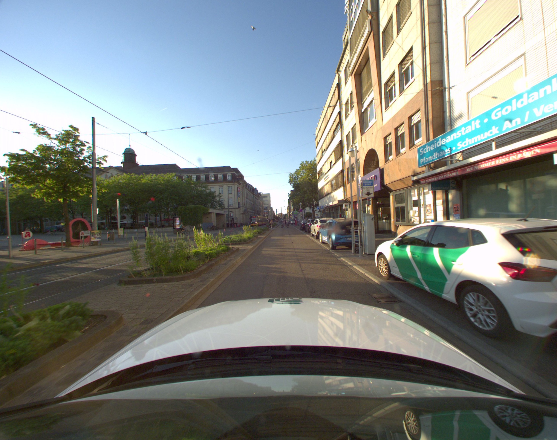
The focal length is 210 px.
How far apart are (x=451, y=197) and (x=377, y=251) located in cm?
630

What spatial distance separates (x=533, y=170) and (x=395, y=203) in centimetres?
750

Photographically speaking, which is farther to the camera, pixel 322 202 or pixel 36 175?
pixel 322 202

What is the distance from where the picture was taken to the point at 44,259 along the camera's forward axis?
35.8 ft

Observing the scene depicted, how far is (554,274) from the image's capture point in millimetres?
2202

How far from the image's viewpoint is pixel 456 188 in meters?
8.81

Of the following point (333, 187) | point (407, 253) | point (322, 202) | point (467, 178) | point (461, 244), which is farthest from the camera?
point (322, 202)

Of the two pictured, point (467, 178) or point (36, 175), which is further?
point (36, 175)

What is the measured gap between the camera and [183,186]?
47.3 m

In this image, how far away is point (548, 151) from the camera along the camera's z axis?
470 centimetres

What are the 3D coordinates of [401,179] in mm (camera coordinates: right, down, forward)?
(6948, -2236, 12108)

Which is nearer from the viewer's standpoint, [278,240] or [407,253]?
[407,253]

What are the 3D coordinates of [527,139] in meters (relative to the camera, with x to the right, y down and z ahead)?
(5.80, -1.85, 4.93)

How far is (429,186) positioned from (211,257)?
30.5ft

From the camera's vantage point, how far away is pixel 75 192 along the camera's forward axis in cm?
1711

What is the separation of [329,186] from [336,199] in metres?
3.92

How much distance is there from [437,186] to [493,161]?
288 centimetres

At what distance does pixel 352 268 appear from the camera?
658 centimetres

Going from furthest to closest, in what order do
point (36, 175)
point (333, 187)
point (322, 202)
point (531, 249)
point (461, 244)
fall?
point (322, 202)
point (333, 187)
point (36, 175)
point (461, 244)
point (531, 249)

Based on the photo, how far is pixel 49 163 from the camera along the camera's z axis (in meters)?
15.8

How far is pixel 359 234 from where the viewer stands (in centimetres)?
830

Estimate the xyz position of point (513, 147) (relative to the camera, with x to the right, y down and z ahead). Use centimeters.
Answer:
(583, -177, 527)

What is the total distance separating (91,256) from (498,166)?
1853 centimetres
